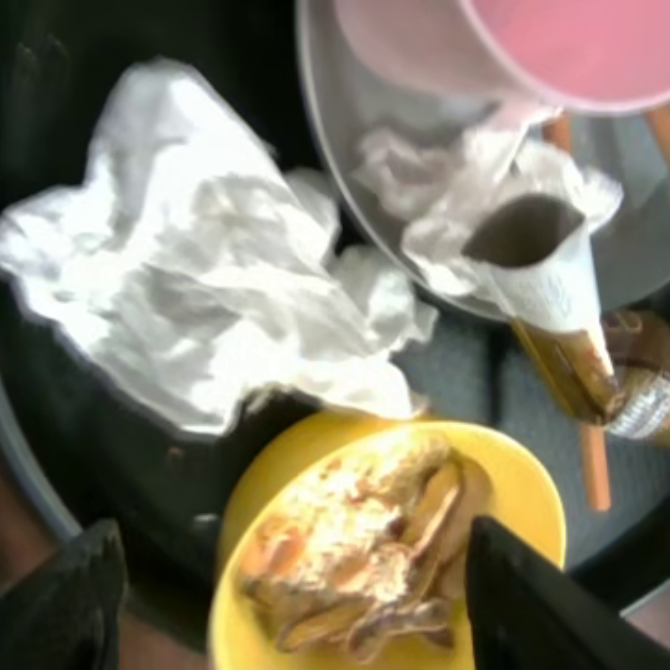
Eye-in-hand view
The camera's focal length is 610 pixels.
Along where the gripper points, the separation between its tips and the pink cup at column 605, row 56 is 5.4 cm.
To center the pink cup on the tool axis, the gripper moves 5.8 cm right and 7.0 cm up.
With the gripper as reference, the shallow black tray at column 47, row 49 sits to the left.
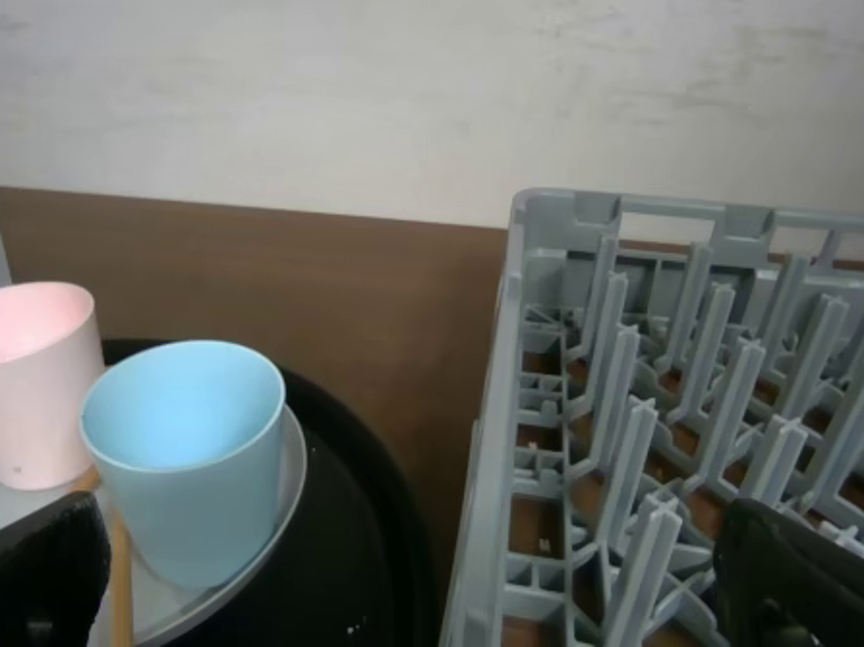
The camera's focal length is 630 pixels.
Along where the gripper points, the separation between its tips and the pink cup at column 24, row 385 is 15.7 cm.
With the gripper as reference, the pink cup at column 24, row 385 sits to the left.
